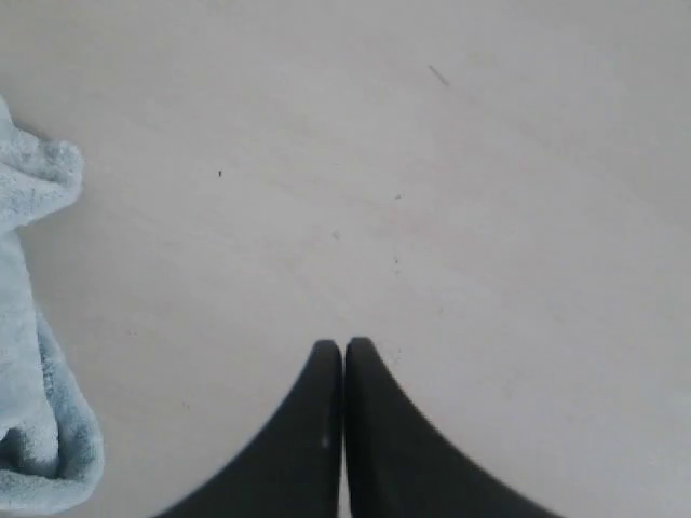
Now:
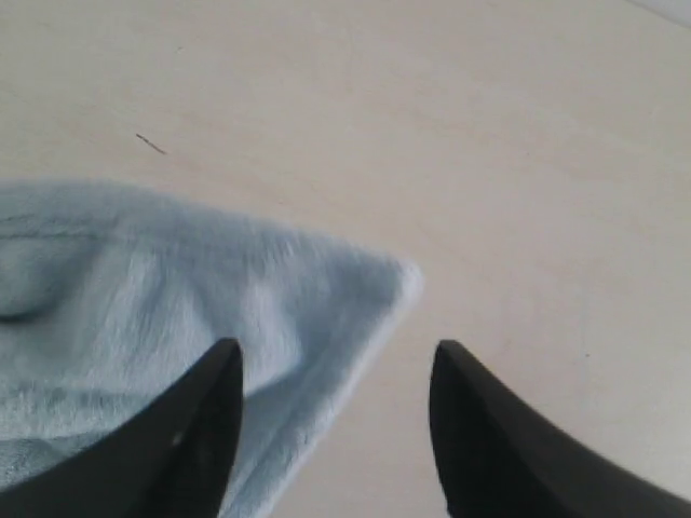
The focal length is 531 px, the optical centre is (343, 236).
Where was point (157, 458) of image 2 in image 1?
on the gripper
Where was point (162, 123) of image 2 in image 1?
[452, 70]
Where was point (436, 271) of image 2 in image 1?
[668, 245]
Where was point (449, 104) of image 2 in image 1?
out of view
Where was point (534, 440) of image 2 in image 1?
on the gripper
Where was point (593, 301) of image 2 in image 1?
out of view
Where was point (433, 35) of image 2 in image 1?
out of view
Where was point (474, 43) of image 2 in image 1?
out of view
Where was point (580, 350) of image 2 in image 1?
out of view
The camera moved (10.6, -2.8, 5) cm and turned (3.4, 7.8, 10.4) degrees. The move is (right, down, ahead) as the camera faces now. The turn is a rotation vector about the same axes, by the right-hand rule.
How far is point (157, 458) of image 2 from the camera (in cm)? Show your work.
Same point in image 1: it moves with the camera, so can't triangulate
Depth by eye ≈ 7.1 cm
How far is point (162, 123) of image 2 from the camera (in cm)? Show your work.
Same point in image 1: (452, 70)
Lens distortion: small
Without the rotation = (452, 70) rotated by (-3.4, -7.8, -10.4) degrees = (350, 96)
Shift in x = 350 - 162 = 188 px
Pixels from centre = 350 - 343 = 7 px
Depth = (focal length · move right - pixels from centre · move ahead) / shift = (531 · 10.6 - 7 · 5) / 188 = (5628.6 - 35) / 188 = 5593.6 / 188 = 29.8 cm
